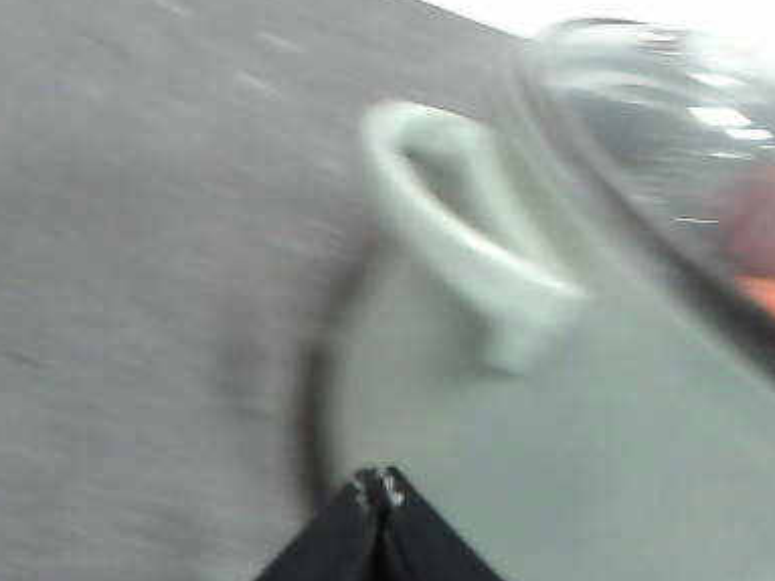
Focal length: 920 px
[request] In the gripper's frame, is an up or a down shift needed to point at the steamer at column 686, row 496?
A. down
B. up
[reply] A.
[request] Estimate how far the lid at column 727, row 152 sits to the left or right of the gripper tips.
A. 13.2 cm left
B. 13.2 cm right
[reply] B.
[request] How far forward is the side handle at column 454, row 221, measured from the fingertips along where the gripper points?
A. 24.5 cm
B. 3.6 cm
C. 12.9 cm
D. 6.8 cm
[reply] D.
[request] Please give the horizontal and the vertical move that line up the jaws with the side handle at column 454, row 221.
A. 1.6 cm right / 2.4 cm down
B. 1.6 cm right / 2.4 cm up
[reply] B.
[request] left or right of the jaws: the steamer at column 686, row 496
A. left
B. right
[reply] B.
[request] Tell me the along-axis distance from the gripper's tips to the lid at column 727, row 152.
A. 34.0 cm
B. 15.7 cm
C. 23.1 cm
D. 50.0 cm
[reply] C.
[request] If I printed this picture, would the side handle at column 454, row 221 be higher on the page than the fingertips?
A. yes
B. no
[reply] A.
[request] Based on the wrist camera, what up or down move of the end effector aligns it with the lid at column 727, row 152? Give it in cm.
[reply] 0.7 cm up
